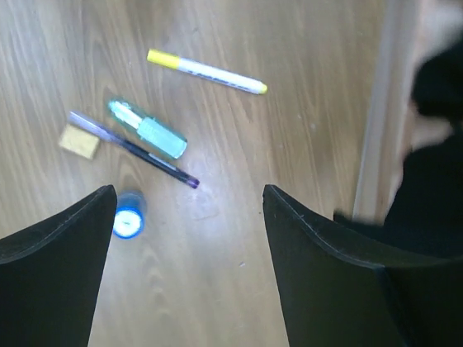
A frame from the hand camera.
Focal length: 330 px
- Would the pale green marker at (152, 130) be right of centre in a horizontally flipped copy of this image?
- Yes
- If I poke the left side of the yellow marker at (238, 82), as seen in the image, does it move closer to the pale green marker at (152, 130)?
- No
